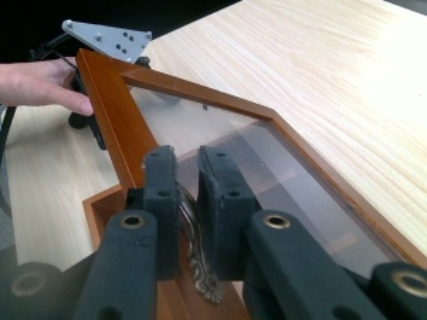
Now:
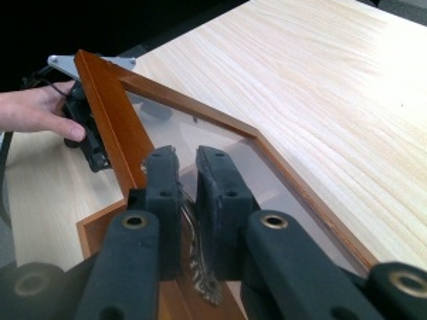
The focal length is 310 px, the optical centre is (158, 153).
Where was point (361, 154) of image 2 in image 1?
[378, 141]
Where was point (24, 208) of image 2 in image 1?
[25, 187]
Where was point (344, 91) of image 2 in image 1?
[359, 80]
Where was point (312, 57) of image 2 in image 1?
[326, 47]
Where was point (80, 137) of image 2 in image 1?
[89, 112]
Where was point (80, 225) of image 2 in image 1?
[86, 203]
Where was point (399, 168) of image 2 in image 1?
[418, 156]
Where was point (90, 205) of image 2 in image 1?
[95, 185]
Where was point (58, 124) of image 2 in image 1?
[67, 97]
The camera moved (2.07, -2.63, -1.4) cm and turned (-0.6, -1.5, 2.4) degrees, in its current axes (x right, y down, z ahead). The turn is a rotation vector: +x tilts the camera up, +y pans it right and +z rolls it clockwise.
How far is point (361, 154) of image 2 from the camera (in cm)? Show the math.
Same point in image 1: (378, 141)
Lens distortion: small
Corrected for the turn = (378, 141) rotated by (0.6, 1.5, -2.4) degrees = (390, 128)
Shift in x = 390 - 361 = 29 px
Pixels from centre = 390 - 158 = 232 px
Depth = (focal length * move right - pixels from centre * move ahead) / shift = (310 * 2.07 - 232 * (-1.4)) / 29 = (641.7 - (-324.8)) / 29 = 966.5 / 29 = 33.3 cm
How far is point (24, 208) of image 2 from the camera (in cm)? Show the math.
Same point in image 1: (25, 187)
Lens distortion: small
Corrected for the turn = (25, 187) rotated by (0.6, 1.5, -2.4) degrees = (36, 189)
Shift in y = 189 - 208 = -19 px
Pixels from centre = 189 - 153 = 36 px
Depth = (focal length * move down - pixels from centre * move ahead) / shift = (310 * (-2.63) - 36 * (-1.4)) / (-19) = (-815.3 - (-50.4)) / (-19) = -764.9 / (-19) = 40.3 cm
